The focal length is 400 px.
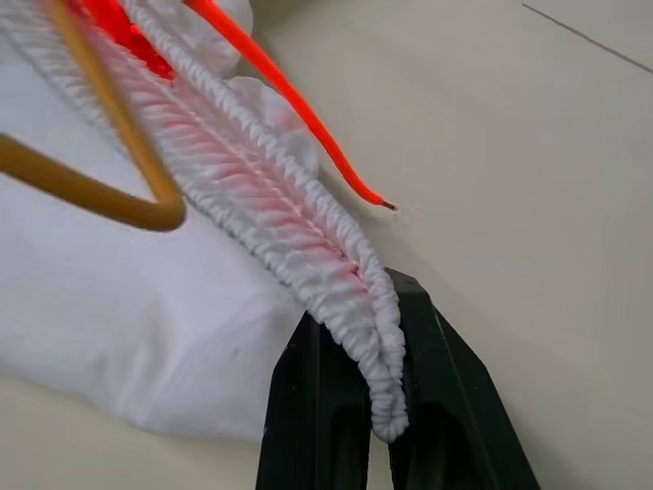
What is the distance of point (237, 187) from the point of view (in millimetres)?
81

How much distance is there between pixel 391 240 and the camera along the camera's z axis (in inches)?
6.46

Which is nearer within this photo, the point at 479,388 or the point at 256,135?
the point at 479,388

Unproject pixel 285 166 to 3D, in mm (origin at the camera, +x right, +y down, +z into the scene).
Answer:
(-8, -16, 83)

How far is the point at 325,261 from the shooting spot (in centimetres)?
7.3

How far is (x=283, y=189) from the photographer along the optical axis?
8.3 cm

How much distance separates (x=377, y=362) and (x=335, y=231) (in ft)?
0.085

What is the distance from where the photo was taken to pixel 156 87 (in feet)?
0.305

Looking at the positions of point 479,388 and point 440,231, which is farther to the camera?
point 440,231

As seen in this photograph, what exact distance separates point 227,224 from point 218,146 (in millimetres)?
22

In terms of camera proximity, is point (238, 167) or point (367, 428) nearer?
point (367, 428)

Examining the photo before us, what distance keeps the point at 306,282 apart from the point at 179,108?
0.053m

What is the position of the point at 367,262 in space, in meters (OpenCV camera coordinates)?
(0.008, 0.003, 0.072)

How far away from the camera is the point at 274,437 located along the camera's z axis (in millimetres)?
55

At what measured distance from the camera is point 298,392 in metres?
0.058

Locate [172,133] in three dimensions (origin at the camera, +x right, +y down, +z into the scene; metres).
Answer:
(-0.032, -0.024, 0.086)

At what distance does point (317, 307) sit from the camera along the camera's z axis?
66 millimetres

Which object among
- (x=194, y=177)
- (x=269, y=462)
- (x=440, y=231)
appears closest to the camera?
(x=269, y=462)

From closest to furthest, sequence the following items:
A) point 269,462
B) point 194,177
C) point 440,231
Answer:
point 269,462
point 194,177
point 440,231

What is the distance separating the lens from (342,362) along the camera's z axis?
62 mm

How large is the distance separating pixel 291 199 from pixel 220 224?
0.015 m

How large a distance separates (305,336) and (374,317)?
0.47 inches
